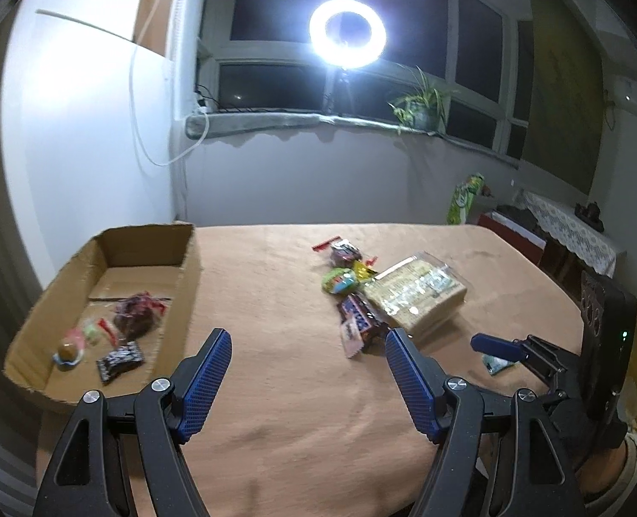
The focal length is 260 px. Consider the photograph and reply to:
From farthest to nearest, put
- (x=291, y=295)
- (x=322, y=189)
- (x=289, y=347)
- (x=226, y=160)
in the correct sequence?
(x=322, y=189) > (x=226, y=160) > (x=291, y=295) > (x=289, y=347)

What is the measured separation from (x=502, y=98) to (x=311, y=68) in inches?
65.64

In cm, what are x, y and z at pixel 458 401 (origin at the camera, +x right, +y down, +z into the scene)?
(4.4, 4.4, 6.5)

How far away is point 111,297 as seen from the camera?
25.1cm

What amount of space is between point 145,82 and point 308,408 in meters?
0.684

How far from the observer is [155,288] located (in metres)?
0.283

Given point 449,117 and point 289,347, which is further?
point 449,117

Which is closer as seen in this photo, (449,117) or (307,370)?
(307,370)

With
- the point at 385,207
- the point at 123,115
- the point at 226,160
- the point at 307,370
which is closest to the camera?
the point at 307,370

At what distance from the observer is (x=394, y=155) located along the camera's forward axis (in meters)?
0.879

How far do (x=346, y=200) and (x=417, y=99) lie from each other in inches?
18.80

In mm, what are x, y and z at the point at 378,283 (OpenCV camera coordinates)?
(67, 28, 286)

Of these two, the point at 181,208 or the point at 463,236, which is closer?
the point at 463,236

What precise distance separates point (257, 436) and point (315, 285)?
8.04 inches

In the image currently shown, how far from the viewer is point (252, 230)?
1.448 feet

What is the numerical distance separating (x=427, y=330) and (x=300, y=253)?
22.0cm

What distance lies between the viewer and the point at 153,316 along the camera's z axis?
23.4 centimetres

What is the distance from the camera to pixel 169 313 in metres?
0.183

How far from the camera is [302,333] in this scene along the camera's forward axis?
262 mm

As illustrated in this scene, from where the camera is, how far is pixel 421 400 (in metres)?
0.073

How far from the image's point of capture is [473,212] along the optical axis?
3.190ft

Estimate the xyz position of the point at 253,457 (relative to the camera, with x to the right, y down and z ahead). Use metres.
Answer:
(-0.046, 0.145, 0.145)

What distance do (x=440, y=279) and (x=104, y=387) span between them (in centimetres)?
36.8
